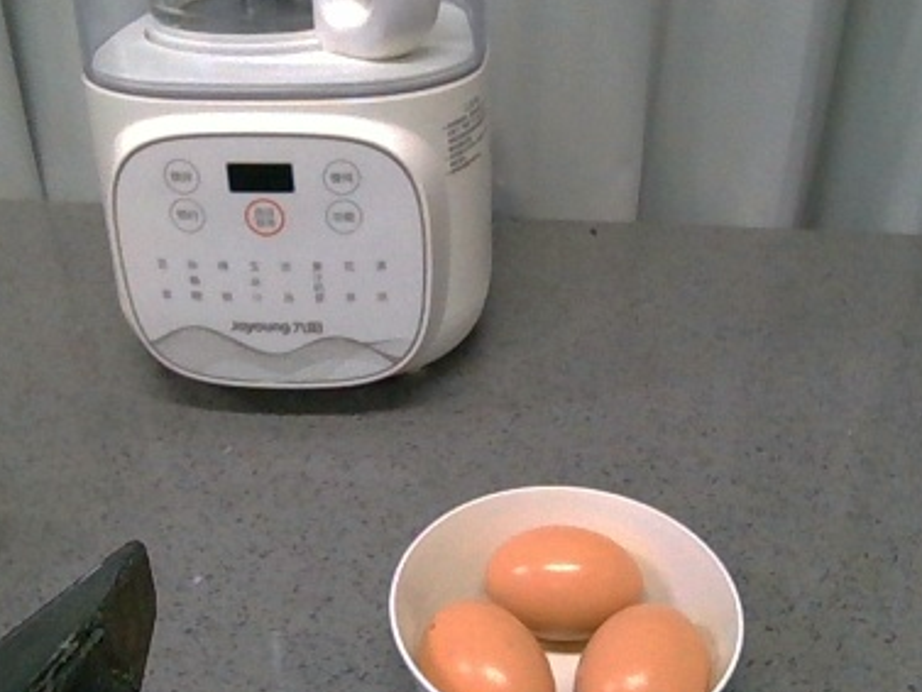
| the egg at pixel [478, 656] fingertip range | 22.6 centimeters |
